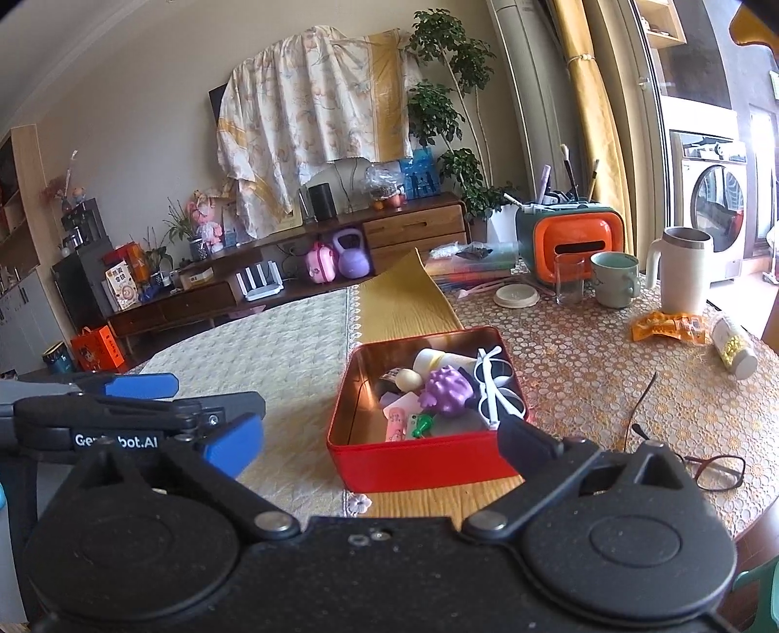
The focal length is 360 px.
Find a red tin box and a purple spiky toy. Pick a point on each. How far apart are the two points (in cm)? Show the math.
Red tin box: pixel (419, 468), depth ≈ 30.0 cm
Purple spiky toy: pixel (448, 385), depth ≈ 33.2 cm
Offset in the image plane ≈ 7.5 cm
Depth offset = 33.2 - 30.0 = 3.2 cm
Straight-line distance = sqrt(offset in the image plane^2 + depth offset^2) = sqrt(7.5^2 + 3.2^2) = 8.2 cm
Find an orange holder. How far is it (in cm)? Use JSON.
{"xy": [570, 244], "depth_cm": 55.6}
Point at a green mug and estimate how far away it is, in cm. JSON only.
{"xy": [616, 280], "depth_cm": 47.8}
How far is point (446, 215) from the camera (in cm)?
172.6
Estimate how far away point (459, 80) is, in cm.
149.4
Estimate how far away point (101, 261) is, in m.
2.091
